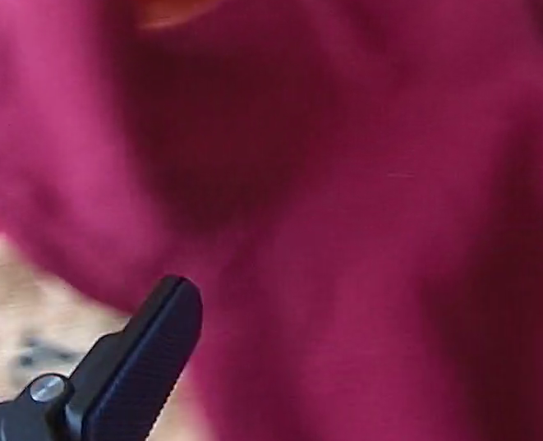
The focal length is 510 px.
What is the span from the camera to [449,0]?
204 mm

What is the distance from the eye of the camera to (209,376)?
16.4 cm

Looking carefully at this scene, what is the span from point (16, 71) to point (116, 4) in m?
0.057

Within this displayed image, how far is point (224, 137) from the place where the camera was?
0.645 feet

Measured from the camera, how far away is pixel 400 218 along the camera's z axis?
169mm

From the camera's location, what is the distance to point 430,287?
0.160 metres

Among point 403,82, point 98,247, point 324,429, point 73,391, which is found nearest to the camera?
point 73,391

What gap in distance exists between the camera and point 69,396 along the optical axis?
0.078 m

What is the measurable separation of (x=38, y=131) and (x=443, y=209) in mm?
166

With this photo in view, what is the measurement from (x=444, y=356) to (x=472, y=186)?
0.064 metres

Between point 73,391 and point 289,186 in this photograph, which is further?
point 289,186

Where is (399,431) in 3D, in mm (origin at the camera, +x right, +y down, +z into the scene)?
(37, 69, 148)

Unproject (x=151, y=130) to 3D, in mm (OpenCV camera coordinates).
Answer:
(-46, -33, 187)

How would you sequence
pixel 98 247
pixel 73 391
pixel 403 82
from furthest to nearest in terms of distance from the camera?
pixel 403 82 > pixel 98 247 > pixel 73 391

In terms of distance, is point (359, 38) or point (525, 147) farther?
point (359, 38)

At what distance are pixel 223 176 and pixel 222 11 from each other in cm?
8.8

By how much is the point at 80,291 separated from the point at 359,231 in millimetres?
104

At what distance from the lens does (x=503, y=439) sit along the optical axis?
0.141 meters

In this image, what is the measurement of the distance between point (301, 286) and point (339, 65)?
0.101 metres

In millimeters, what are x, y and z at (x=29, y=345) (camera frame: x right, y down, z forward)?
(-98, 51, 180)

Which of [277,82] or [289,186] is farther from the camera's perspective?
[277,82]

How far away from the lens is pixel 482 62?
0.195 metres

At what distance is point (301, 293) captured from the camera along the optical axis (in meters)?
0.160
